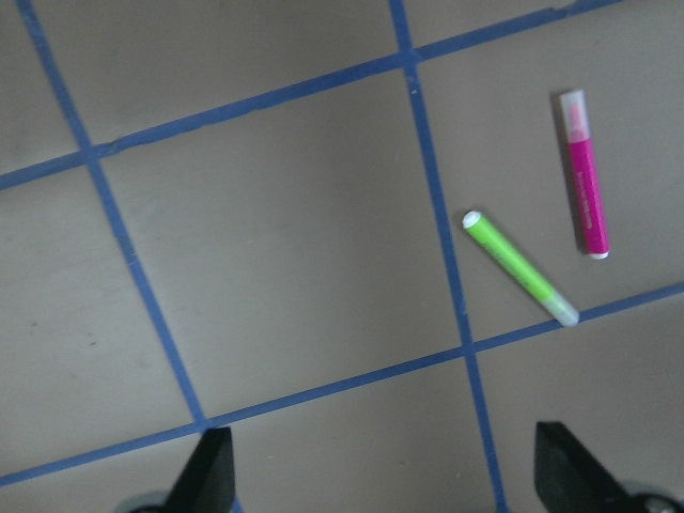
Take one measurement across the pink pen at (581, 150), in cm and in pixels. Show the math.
Actual size ≈ 12.4 cm
Edge pixels: (571, 90), (599, 258)
Apparent size = √((599 - 571)² + (258 - 90)²) = 170 px
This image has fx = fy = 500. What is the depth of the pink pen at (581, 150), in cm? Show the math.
Depth = focal length · actual size / apparent size = 500 · 12.4 / 170 = 36.5 cm
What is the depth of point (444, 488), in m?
0.416
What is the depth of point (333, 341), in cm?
37.3
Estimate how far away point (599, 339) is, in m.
0.389
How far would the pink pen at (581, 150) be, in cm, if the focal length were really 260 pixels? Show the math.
Depth = focal length · actual size / apparent size = 260 · 12.4 / 170 = 19.0 cm
